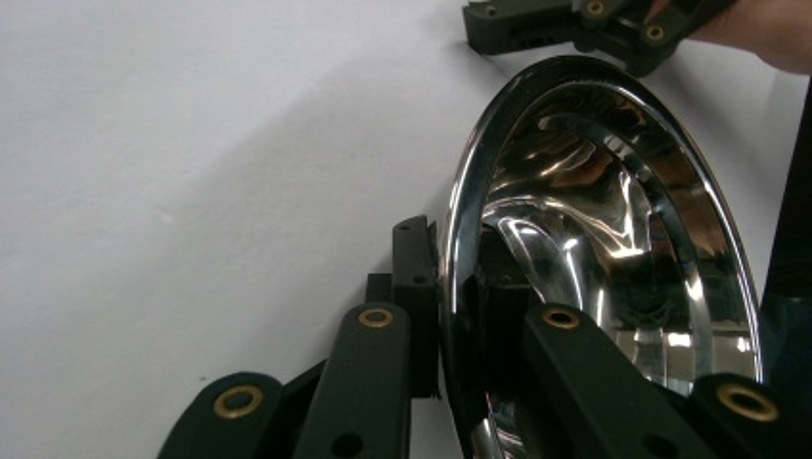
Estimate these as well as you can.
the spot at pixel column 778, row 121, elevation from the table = 0.0 centimeters
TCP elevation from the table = 3.0 centimeters
